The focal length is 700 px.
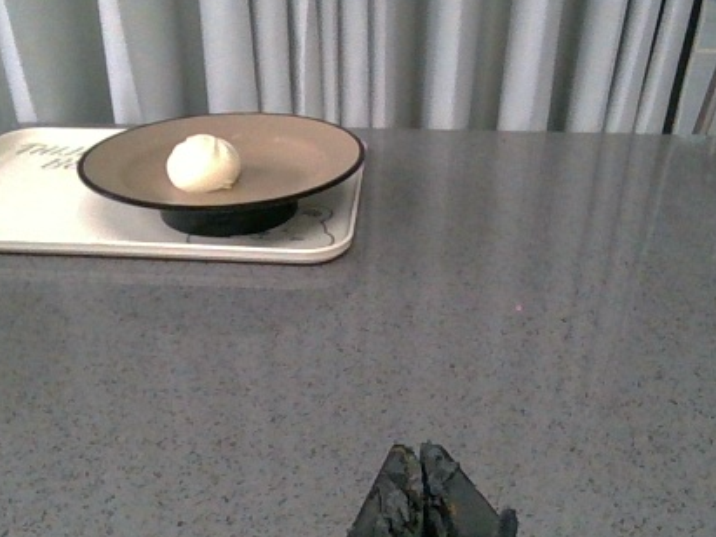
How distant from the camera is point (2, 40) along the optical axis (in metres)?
0.77

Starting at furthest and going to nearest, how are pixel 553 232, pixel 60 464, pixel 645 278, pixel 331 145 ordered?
1. pixel 331 145
2. pixel 553 232
3. pixel 645 278
4. pixel 60 464

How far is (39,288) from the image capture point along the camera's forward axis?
0.47 meters

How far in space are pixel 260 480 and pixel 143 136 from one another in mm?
391

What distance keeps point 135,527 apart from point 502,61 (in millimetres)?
662

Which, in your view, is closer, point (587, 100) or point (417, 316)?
point (417, 316)

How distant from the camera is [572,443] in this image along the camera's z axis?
0.34 m

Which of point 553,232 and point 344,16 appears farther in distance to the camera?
point 344,16

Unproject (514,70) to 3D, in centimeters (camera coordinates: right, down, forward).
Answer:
(17.3, -21.8, 78.1)

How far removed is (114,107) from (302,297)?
1.545 feet

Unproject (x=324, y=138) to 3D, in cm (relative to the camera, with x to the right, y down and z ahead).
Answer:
(-2.9, -11.3, 61.6)

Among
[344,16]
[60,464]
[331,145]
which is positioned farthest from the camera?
[344,16]

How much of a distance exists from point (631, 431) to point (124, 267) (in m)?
0.35

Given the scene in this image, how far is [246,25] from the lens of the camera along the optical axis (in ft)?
2.46

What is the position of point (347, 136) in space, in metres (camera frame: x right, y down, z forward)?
(-0.009, -0.113, 0.605)

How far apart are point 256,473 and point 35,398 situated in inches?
5.40

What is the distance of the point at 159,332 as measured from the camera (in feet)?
1.38

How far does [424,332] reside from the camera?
426 mm

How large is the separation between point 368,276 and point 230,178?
0.15 metres

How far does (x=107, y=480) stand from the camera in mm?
309

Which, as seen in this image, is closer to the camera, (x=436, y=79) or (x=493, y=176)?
(x=493, y=176)

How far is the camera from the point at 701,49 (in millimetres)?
784

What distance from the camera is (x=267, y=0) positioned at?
73.2 cm
